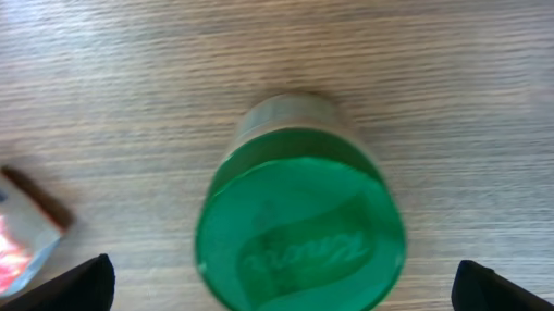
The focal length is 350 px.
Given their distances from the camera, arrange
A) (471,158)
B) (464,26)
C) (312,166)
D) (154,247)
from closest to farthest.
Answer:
(312,166), (464,26), (471,158), (154,247)

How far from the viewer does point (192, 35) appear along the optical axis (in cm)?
16.7

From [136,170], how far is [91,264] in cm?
11.3

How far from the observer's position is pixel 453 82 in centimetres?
17.1

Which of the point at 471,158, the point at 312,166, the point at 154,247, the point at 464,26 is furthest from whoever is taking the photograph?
the point at 154,247

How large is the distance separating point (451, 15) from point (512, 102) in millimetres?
56

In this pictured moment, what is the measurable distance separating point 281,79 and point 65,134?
11.8cm

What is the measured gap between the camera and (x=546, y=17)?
0.159 metres

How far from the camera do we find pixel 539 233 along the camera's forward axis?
0.201 meters

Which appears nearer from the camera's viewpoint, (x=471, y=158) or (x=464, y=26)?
(x=464, y=26)

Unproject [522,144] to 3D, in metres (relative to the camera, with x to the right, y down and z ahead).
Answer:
(0.129, -0.006, 0.182)

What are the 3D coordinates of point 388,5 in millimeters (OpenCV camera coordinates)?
(51, -69, 159)

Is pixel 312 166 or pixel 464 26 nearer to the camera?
pixel 312 166

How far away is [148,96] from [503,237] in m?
0.213

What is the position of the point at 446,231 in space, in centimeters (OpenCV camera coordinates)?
(9.8, 4.4, 20.3)

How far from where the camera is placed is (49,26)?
16.8 cm

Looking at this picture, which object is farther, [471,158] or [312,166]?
[471,158]

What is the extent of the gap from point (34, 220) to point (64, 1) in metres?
0.116

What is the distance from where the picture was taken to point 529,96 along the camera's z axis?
17.2 centimetres

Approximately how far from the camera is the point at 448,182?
7.53 inches

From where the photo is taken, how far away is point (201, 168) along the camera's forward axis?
19.3cm

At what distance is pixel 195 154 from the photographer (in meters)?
0.190
